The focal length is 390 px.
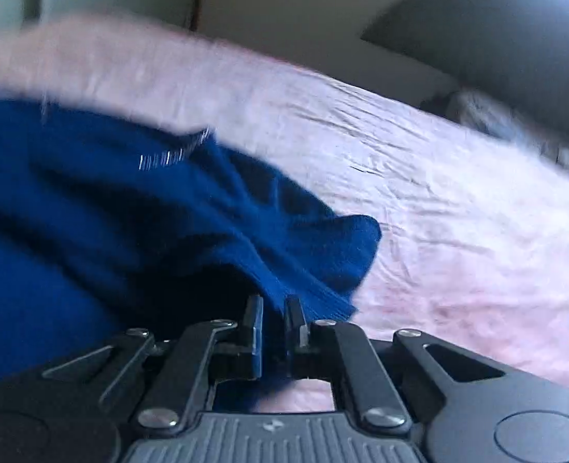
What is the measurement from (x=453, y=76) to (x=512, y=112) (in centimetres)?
27.1

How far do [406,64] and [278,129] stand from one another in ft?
3.640

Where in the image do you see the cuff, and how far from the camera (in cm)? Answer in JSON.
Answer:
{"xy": [328, 266], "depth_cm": 24.1}

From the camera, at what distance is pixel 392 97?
138.2 centimetres

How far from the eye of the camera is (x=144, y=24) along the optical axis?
2.273 feet

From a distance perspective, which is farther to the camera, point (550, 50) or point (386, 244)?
point (550, 50)

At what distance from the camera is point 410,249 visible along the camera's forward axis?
0.986 ft

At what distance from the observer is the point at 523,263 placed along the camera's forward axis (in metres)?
0.325

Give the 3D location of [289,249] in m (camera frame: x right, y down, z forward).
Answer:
(0.003, 0.011, 0.237)

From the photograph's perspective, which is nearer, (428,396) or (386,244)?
(428,396)

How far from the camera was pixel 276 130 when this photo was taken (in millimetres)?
420

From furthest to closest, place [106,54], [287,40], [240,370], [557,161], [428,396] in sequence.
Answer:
[287,40] > [557,161] > [106,54] > [240,370] > [428,396]

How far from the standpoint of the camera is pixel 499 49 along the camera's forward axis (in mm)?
1129

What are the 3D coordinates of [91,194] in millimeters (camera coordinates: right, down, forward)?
(-125, -23, 230)

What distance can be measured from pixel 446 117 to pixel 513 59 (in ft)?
1.586

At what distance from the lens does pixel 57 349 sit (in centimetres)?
14.2

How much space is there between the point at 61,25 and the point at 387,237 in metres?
0.725

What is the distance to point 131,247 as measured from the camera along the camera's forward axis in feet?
0.692
